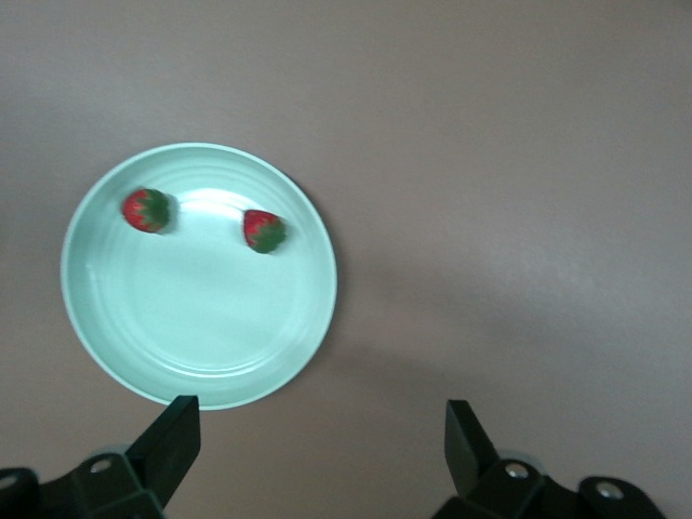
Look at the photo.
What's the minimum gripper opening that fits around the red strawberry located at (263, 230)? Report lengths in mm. 30
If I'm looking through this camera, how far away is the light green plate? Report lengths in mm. 331
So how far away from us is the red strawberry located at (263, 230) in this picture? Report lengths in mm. 298
